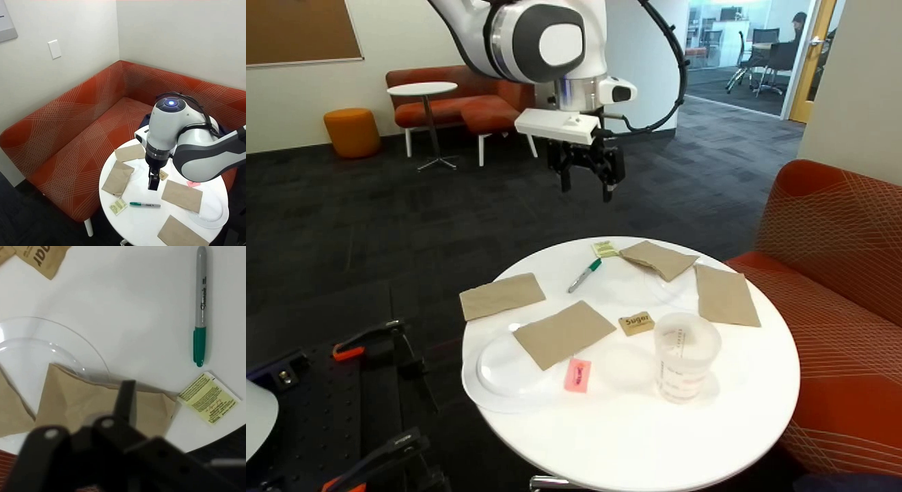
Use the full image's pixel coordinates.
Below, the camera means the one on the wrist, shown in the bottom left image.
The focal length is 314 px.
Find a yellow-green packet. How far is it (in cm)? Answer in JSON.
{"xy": [210, 397], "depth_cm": 39.7}
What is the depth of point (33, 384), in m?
0.385
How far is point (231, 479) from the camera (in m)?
0.082
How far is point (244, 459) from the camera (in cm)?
136.8
